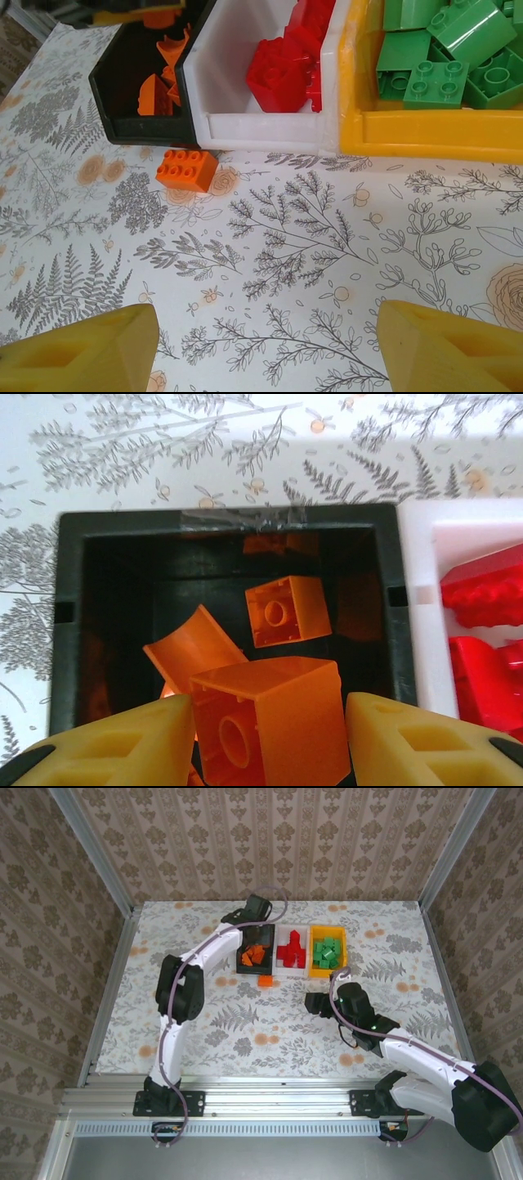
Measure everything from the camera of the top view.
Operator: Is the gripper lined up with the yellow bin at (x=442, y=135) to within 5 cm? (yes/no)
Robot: no
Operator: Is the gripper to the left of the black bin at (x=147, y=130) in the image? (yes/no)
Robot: no
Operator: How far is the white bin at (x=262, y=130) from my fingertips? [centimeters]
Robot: 16.5
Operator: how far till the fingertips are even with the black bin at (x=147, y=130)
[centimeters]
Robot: 22.3
